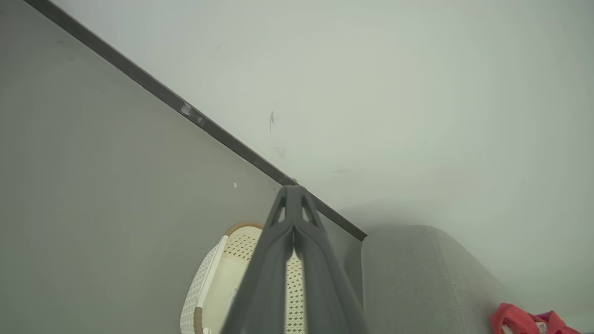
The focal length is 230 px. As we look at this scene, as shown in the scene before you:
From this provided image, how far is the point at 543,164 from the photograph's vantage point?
54.5 centimetres

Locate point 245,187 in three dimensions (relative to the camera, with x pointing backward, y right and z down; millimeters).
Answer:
(-639, -146, 71)

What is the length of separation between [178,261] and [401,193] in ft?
2.026

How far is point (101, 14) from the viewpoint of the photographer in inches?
18.76

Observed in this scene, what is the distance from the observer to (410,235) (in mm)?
596

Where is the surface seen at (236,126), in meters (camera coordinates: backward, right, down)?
(-0.627, -0.168, -0.101)

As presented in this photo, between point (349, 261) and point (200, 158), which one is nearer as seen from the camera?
point (200, 158)

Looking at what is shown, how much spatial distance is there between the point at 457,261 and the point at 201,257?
1.906 feet

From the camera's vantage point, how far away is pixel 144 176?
0.470 m

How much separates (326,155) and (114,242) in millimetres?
507

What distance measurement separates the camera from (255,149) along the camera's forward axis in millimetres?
672

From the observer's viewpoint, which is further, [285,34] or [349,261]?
[349,261]

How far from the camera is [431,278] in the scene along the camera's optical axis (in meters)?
0.497

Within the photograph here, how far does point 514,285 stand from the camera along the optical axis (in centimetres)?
93.8

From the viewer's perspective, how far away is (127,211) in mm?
417

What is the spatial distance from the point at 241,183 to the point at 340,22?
459mm

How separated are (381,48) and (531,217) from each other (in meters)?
0.717

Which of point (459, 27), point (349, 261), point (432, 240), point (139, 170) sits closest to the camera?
point (459, 27)

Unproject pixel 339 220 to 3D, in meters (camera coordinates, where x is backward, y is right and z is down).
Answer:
(-0.821, 0.155, 0.209)

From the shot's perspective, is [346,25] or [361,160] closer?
[346,25]

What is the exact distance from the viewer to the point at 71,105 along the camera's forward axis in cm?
43.5

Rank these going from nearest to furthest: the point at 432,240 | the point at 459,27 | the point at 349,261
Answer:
the point at 459,27 → the point at 432,240 → the point at 349,261

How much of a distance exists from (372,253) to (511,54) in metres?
0.555
